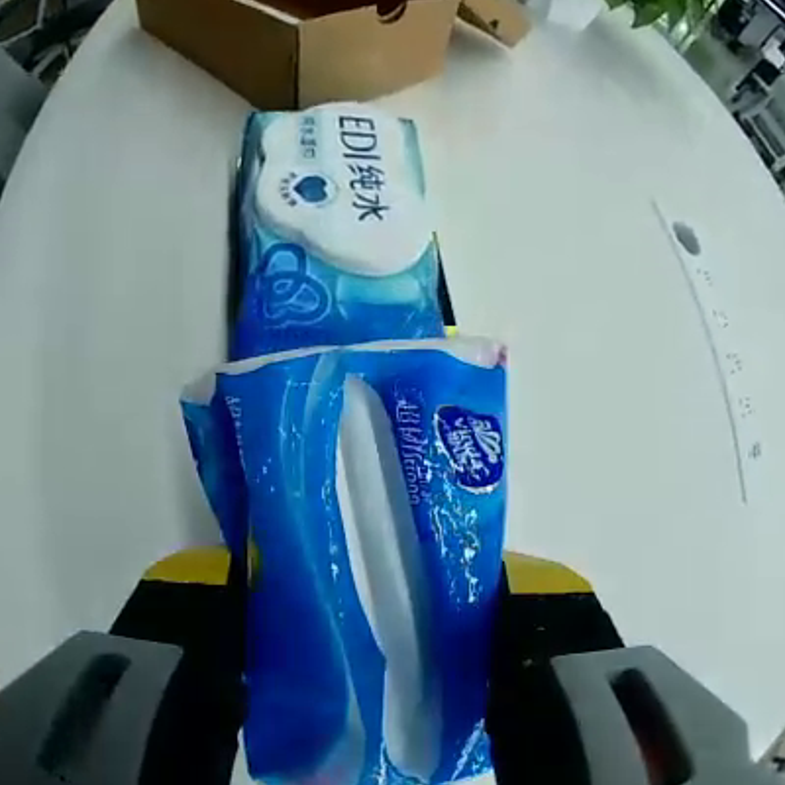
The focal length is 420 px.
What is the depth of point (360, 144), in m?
0.174
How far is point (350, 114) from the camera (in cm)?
18.4
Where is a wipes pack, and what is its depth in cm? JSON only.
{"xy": [338, 248], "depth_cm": 15.0}
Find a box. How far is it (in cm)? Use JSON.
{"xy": [360, 26], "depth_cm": 19.6}
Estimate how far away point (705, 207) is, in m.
0.339
